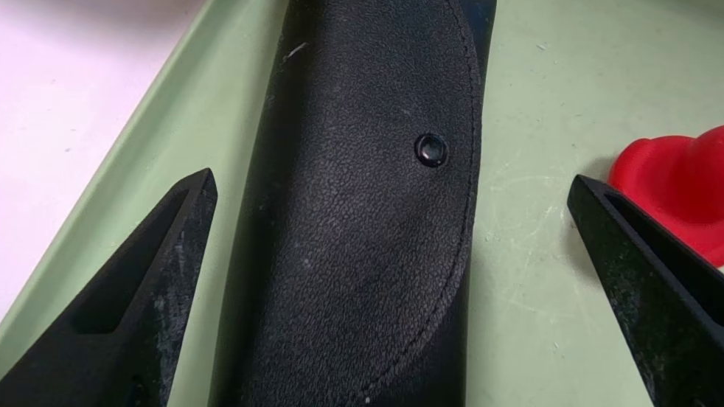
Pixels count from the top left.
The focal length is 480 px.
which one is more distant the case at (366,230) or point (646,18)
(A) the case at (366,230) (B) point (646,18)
B
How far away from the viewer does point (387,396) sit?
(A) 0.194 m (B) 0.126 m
B
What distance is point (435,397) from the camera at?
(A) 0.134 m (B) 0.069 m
A
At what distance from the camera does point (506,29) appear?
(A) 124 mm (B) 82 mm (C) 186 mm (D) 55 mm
C
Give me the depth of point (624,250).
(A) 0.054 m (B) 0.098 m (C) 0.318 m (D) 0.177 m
B
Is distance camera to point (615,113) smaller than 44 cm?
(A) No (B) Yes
B
